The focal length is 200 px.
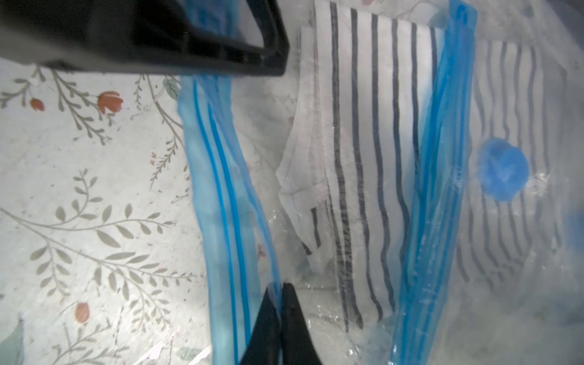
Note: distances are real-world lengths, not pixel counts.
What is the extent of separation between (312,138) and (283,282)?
87 millimetres

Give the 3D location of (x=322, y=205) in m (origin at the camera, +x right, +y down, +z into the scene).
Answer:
(0.025, 0.015, 0.131)

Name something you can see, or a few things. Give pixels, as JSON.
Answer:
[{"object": "clear bag", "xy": [221, 189]}]

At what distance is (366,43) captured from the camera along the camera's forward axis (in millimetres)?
137

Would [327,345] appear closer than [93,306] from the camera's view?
No

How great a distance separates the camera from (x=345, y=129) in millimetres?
132

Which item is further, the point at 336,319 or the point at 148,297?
the point at 336,319

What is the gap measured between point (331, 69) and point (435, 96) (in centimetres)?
7.3

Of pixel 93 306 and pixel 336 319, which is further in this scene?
pixel 336 319

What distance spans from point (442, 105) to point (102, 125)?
20.4cm

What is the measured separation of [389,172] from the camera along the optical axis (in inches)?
5.26

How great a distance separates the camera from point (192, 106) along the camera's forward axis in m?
0.12

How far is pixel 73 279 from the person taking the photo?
0.334ft

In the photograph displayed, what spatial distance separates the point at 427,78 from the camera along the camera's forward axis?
0.455ft

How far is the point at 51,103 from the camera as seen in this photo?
4.05 inches

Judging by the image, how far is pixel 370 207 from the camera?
0.434ft

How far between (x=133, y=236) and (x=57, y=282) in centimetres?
3.6

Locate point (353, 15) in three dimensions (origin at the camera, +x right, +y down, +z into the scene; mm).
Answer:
(47, -104, 138)
